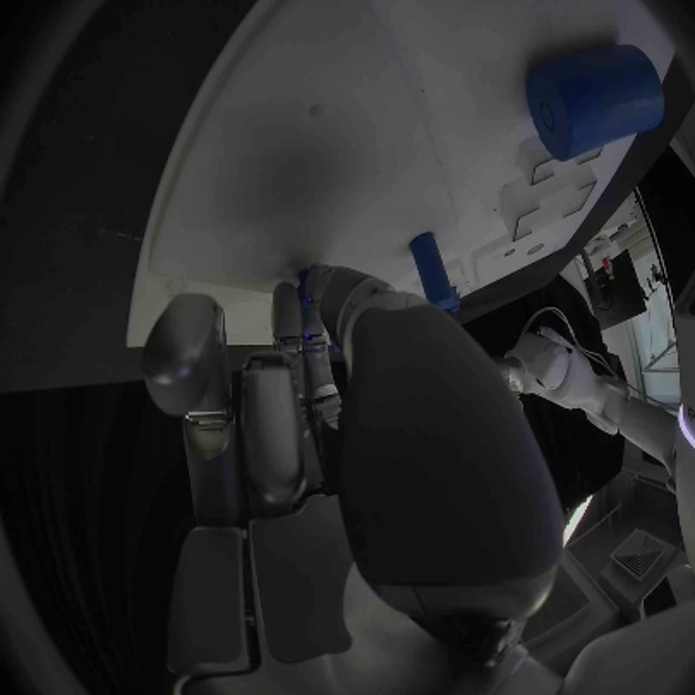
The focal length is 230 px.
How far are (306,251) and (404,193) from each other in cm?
5.2

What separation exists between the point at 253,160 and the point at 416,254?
102 mm

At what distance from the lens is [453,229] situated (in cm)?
13.2

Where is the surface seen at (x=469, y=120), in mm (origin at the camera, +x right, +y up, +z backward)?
(51, 80, -74)

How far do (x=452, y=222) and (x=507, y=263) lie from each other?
0.600 ft

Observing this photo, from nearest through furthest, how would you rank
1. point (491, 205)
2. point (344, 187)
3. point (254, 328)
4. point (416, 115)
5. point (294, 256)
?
point (416, 115)
point (344, 187)
point (294, 256)
point (491, 205)
point (254, 328)

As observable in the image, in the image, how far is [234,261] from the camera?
3.79 inches

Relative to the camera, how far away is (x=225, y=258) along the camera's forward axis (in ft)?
0.300

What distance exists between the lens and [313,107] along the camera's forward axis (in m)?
0.051

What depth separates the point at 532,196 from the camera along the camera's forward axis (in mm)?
105

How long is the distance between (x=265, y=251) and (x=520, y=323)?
1308mm

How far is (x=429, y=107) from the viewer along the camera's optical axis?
0.067 metres

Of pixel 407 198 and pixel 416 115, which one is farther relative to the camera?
pixel 407 198

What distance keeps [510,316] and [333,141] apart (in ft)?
4.180

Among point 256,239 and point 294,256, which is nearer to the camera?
point 256,239

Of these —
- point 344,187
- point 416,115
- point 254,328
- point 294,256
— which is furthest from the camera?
point 254,328

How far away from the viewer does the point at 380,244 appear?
0.126m

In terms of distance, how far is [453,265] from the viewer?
8.45 inches

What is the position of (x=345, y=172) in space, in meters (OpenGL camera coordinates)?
(-0.001, 0.051, -0.076)

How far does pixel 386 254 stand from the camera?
0.459ft

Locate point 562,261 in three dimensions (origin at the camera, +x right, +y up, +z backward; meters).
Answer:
(0.450, 0.150, -0.347)

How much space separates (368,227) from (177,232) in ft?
0.276

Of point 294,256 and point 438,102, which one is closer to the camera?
point 438,102
